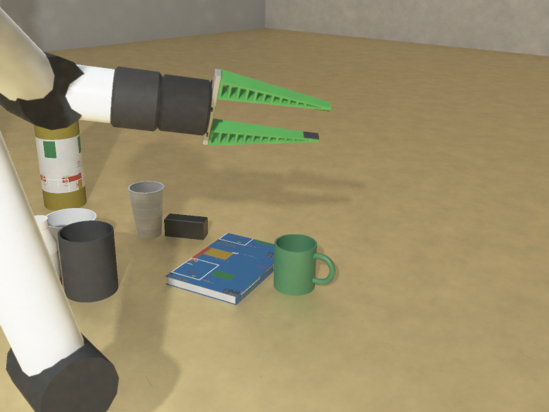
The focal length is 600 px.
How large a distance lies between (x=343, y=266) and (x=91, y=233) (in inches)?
17.09

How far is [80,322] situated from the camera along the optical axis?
88.9 centimetres

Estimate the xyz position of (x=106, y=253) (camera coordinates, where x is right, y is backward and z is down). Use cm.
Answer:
(-25.9, -93.0, 7.2)

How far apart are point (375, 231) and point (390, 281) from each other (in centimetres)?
20.3

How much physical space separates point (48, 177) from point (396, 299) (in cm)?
75.2

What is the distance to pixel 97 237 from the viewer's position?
3.240 feet

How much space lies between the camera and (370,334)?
87.8 cm

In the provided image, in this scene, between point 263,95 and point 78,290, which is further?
point 78,290

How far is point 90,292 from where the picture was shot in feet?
3.068

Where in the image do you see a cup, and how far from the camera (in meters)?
(147,207), 1.129 meters

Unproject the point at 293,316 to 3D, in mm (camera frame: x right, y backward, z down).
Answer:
(29, -916, 168)

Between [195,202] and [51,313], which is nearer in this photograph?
[51,313]

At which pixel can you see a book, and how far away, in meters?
(226, 268), 1.021 meters

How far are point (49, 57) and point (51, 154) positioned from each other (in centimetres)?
72.4

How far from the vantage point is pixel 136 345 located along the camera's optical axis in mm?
840

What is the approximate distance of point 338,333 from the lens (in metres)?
0.877

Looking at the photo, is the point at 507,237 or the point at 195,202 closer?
the point at 507,237

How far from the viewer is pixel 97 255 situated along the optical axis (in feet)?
3.015

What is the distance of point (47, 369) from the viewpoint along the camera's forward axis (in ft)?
1.596

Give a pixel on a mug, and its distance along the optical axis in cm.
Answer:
[88,261], 91.6 cm
